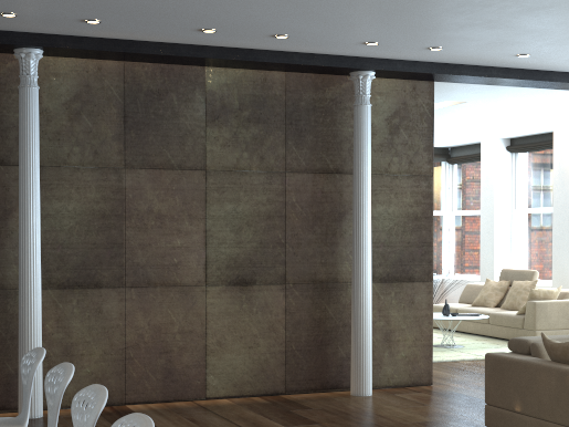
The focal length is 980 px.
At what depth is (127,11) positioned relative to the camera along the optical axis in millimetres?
6860

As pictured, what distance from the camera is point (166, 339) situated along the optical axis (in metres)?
8.35

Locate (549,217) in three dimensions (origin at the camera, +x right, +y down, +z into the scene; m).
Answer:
(4.07, 0.07, 15.22)

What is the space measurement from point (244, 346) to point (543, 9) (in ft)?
12.4

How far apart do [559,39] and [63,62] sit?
400 cm

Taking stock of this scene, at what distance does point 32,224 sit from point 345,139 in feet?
9.85

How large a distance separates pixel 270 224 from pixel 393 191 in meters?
1.29

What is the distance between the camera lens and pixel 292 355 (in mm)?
8813

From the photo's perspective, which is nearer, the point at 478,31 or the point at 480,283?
the point at 478,31

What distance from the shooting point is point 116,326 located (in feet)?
26.8

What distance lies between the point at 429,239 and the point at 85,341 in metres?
3.41

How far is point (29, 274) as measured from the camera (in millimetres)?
7613

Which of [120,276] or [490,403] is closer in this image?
[490,403]

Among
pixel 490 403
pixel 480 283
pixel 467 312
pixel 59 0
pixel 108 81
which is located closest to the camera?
pixel 59 0

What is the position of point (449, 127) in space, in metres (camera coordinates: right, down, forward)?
(2.39, -1.24, 14.43)

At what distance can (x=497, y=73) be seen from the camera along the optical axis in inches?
363

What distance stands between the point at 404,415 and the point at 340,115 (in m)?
2.83

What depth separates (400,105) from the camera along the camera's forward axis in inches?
366

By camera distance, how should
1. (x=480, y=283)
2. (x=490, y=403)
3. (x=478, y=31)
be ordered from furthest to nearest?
(x=480, y=283), (x=478, y=31), (x=490, y=403)

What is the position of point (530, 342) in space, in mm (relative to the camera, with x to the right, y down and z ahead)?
(1760, 922, 7030)

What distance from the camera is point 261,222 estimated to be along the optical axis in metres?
8.72

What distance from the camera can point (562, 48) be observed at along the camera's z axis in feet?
27.3

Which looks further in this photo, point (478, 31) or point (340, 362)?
point (340, 362)
